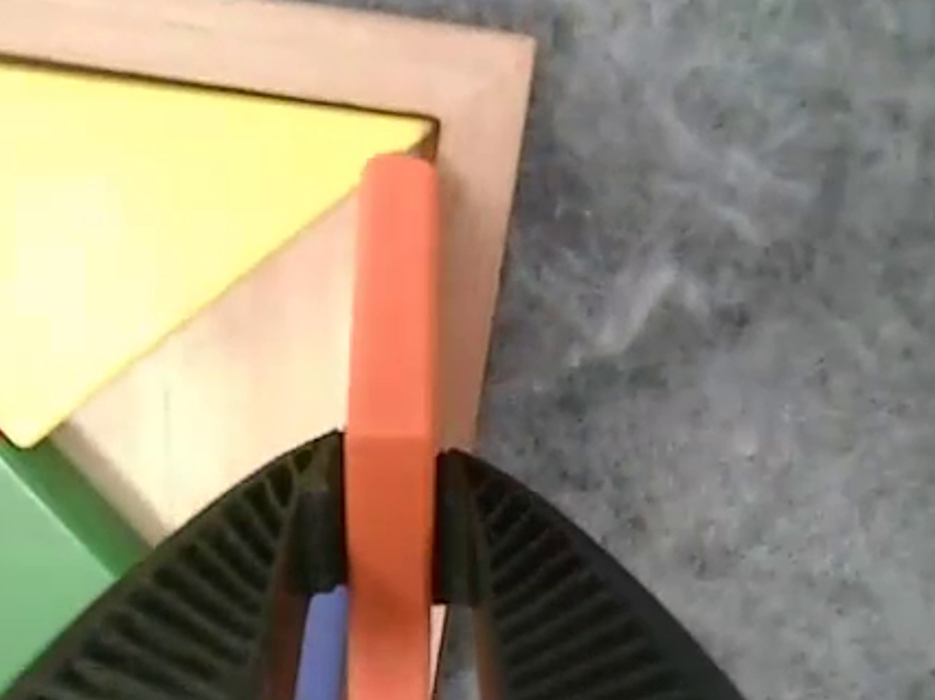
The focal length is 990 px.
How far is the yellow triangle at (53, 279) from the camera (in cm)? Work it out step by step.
Physical size ≈ 5.1 cm
Edges: (31, 443), (82, 76)
Apparent size = √((82 - 31)² + (443 - 76)²) = 371 px
Distance from the camera = focal length · physical size / apparent size = 990 · 5.1 / 371 = 13.6 cm
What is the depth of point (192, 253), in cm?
12.9
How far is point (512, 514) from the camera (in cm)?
11.4
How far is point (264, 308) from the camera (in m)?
0.138
